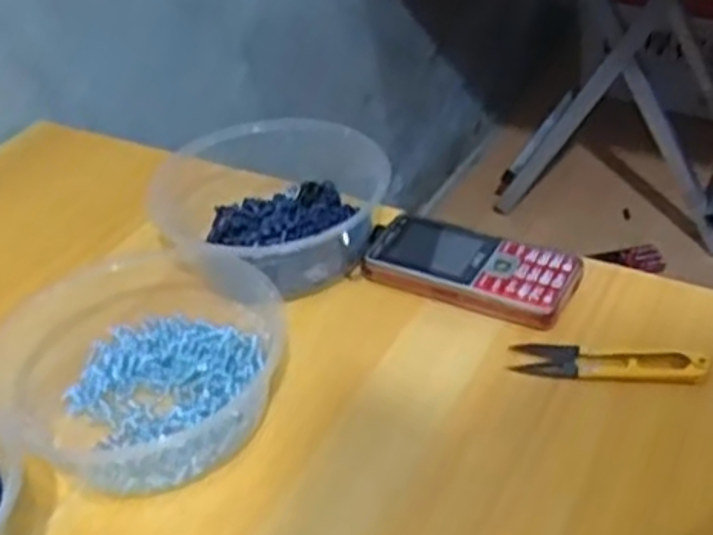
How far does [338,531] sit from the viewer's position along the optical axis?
1.402 ft

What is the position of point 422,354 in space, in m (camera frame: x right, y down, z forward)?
(0.038, 0.050, 0.522)

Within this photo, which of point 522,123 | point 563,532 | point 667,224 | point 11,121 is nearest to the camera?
point 563,532

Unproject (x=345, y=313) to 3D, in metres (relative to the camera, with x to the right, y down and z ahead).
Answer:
(-0.006, 0.028, 0.551)

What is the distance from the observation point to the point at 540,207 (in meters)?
1.48

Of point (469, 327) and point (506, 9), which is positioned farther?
point (506, 9)

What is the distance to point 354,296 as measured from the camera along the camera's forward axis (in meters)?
0.56

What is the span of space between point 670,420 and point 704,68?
1.28 meters

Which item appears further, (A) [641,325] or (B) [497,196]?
(B) [497,196]

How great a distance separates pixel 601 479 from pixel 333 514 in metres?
0.13

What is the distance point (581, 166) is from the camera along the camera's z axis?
5.106 ft

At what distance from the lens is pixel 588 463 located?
0.44 m

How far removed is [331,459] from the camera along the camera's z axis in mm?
462

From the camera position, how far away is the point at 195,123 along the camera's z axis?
0.91 meters

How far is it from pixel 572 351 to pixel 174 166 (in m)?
0.34

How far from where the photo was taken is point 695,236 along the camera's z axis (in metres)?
1.33

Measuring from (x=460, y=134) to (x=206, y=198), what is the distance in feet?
2.98

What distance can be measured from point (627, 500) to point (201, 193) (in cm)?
39.1

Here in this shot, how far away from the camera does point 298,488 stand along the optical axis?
449 mm

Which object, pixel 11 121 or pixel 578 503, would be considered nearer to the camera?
pixel 578 503

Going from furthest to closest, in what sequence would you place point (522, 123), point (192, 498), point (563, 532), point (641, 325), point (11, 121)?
point (522, 123) > point (11, 121) > point (641, 325) > point (192, 498) > point (563, 532)

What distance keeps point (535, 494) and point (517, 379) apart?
0.268 ft

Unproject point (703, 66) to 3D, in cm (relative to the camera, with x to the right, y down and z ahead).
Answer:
(61.7, -35.9, 156.2)
